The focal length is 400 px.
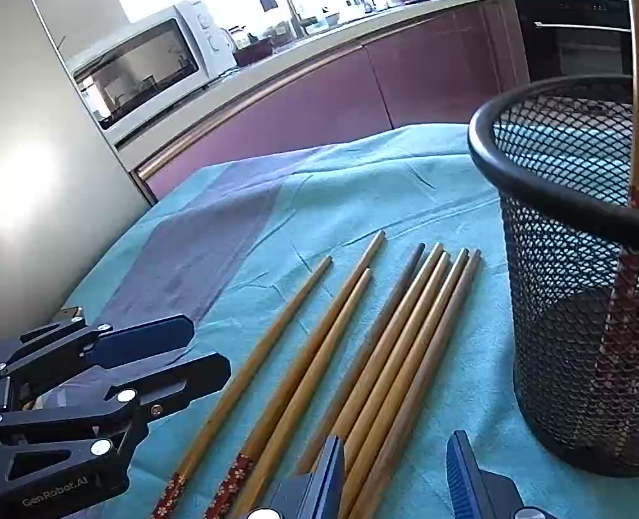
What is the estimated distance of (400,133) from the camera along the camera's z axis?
0.308 m

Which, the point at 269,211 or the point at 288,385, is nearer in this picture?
the point at 288,385

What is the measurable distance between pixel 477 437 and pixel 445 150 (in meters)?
0.201

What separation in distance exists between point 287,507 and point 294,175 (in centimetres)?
26.3

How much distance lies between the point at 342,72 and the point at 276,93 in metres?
0.239

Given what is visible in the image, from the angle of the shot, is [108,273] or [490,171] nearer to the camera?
[490,171]

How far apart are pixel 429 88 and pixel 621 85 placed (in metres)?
1.379

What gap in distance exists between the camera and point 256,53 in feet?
3.323

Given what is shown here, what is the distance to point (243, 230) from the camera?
293 mm

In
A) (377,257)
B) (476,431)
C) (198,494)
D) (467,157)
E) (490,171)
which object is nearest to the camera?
(490,171)

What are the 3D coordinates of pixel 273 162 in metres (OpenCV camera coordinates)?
(-0.050, -0.102, 0.404)

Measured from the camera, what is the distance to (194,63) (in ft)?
2.735

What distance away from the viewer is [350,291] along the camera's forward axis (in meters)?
0.191

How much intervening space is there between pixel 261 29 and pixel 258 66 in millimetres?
735

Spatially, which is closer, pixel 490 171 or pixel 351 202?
pixel 490 171

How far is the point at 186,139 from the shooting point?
2.207 feet

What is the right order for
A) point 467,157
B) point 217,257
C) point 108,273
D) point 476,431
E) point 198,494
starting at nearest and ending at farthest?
point 476,431 → point 198,494 → point 467,157 → point 217,257 → point 108,273

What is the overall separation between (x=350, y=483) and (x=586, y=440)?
0.252 ft

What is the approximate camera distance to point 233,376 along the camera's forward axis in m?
0.182

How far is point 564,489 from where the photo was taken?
84mm

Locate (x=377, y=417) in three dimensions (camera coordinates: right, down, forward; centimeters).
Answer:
(2.0, 5.6, 13.0)

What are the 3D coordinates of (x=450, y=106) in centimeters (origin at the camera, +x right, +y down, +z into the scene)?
(48.7, -63.4, 144.0)

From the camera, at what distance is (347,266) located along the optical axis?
0.690 ft
